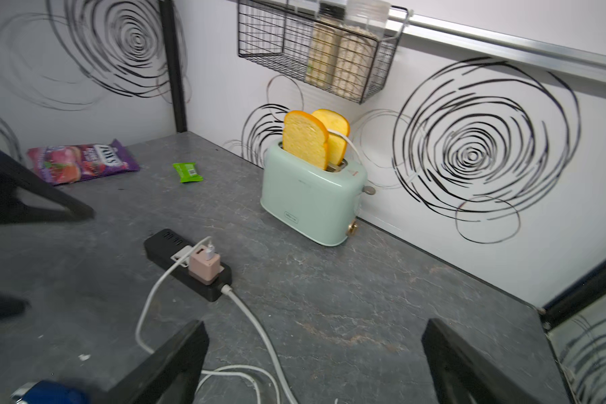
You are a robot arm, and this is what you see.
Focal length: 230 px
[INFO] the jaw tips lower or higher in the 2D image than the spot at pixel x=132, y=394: higher
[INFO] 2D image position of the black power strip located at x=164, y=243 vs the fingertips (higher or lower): higher
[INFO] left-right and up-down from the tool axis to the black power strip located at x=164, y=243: left 269 millimetres and down 150 millimetres
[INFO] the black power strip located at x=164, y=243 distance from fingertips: 403 millimetres
